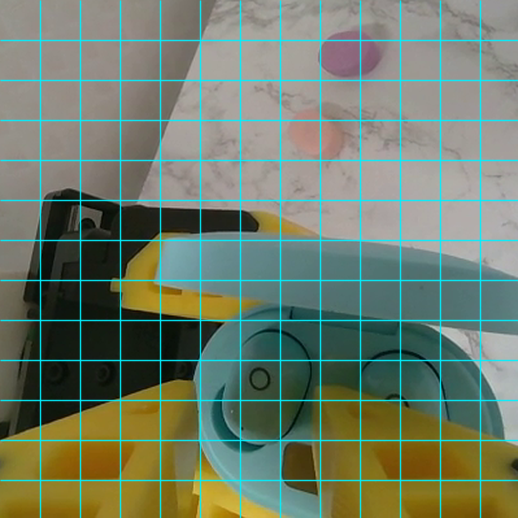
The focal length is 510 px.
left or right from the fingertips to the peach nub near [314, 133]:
right
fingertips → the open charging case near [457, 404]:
3.5 cm
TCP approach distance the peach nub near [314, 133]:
41.6 cm
